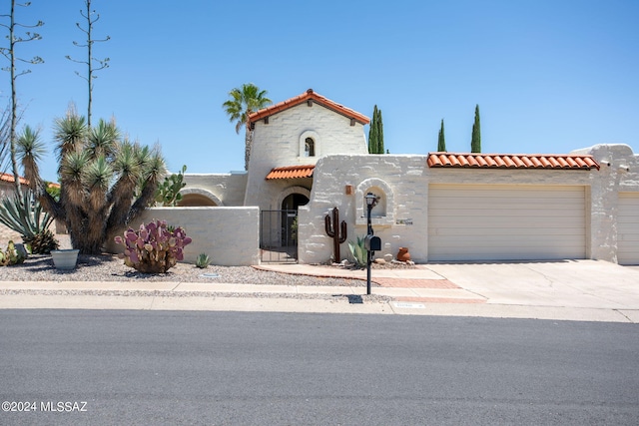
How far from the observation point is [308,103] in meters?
20.8

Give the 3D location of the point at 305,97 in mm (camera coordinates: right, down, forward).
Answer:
(-609, -4869, 20703)

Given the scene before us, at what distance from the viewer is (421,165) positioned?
1509 cm

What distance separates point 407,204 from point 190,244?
21.7 ft

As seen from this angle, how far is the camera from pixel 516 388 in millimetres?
5363

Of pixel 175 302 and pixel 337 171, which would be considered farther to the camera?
pixel 337 171

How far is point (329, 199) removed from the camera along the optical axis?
1490 cm

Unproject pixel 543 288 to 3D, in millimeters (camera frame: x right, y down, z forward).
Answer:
(5370, 1818, 11797)

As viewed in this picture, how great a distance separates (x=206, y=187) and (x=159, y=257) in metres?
10.3

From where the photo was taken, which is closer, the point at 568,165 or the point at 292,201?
the point at 568,165

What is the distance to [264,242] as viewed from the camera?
20.9 m

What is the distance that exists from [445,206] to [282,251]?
6.03 meters

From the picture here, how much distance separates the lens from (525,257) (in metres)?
15.5

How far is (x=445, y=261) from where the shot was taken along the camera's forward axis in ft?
50.1

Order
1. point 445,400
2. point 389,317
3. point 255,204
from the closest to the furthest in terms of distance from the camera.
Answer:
point 445,400 → point 389,317 → point 255,204

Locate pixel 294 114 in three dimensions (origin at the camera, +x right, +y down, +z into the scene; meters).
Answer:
(-1.08, -4.20, 20.92)

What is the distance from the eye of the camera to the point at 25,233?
49.3ft

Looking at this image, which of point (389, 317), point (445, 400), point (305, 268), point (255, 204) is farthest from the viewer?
point (255, 204)

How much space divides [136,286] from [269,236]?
10.3m

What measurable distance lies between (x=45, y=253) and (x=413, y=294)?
37.3ft

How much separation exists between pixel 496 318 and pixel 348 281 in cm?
422

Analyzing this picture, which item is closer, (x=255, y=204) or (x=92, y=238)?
(x=92, y=238)

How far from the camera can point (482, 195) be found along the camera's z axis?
610 inches
